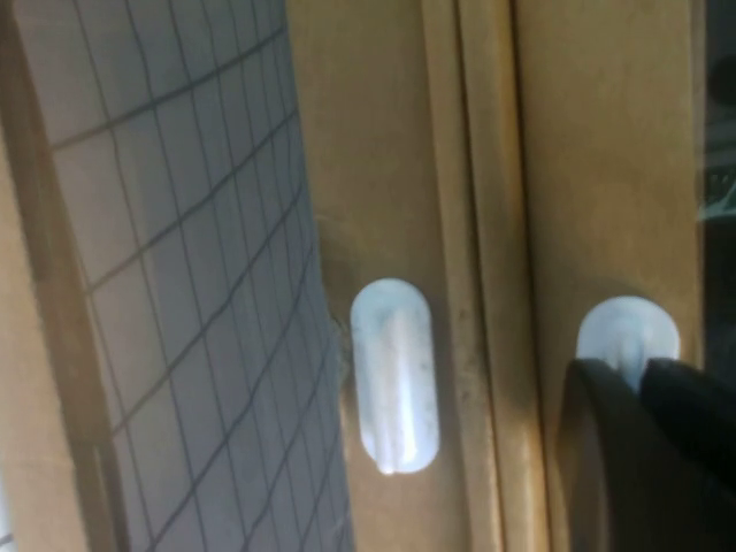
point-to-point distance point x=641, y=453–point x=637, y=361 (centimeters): 3.7
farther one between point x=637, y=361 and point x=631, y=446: point x=637, y=361
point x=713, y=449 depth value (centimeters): 8.5
